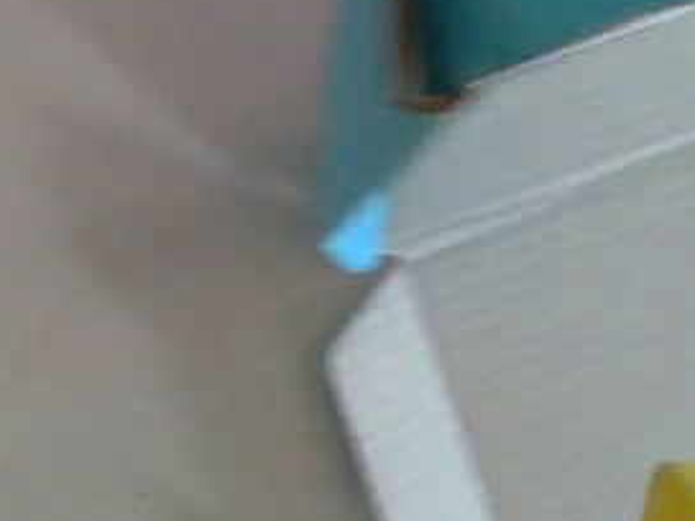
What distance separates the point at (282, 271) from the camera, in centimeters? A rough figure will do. Close to 19 cm.
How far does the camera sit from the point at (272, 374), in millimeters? 194 mm or so.
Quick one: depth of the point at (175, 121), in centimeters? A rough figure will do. That's 19 cm.
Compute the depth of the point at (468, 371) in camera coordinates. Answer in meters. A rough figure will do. Roughly 0.20 m.
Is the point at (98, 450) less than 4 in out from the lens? Nope
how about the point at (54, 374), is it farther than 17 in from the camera Nope
